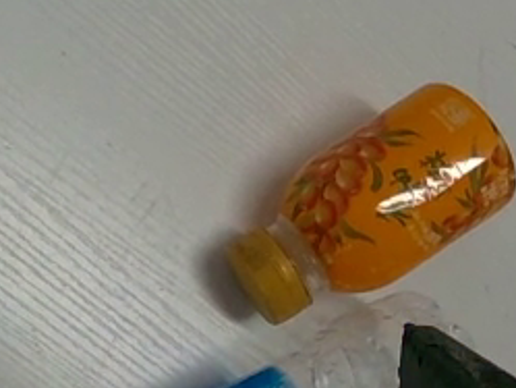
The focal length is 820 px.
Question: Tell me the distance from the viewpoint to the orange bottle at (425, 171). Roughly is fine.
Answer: I'd say 0.32 metres.

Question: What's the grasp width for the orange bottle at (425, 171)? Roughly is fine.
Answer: I'd say 0.06 metres.

